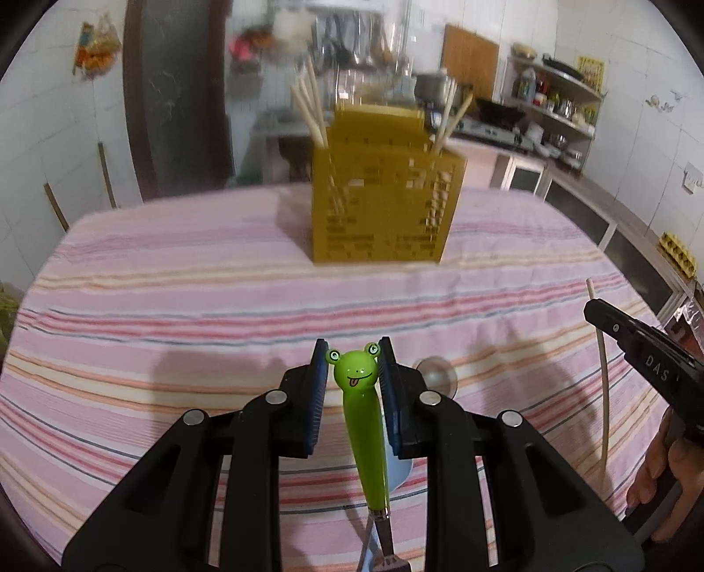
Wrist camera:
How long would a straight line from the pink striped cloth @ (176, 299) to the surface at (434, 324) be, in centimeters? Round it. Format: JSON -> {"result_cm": 25}
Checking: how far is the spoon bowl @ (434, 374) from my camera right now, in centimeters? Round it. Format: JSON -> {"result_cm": 20}
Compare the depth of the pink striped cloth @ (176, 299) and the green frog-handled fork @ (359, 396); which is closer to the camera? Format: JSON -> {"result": "green frog-handled fork"}
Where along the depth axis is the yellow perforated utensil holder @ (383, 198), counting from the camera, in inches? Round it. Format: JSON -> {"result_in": 10}
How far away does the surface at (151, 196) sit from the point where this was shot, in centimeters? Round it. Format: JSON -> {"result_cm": 133}
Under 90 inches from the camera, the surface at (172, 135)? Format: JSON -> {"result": true}
